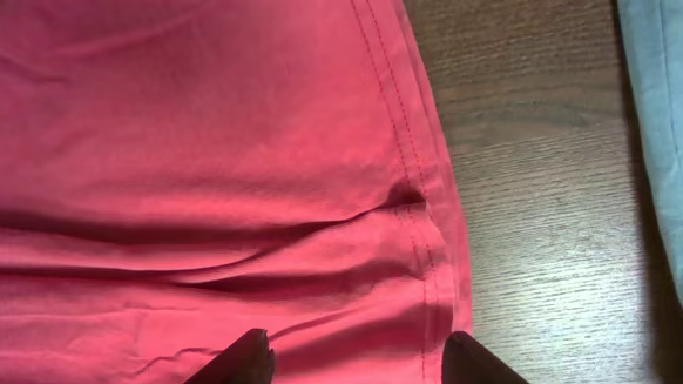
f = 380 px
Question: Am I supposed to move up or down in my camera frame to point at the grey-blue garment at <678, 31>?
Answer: up

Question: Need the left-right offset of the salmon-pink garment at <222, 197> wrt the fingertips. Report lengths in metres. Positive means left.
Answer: +0.066

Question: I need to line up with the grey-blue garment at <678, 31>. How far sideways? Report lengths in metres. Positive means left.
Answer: -0.123

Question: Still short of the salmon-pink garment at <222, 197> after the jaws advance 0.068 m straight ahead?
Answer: yes

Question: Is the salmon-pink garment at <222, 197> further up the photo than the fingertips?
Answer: yes

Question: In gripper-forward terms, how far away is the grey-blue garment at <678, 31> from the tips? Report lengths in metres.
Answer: 0.089

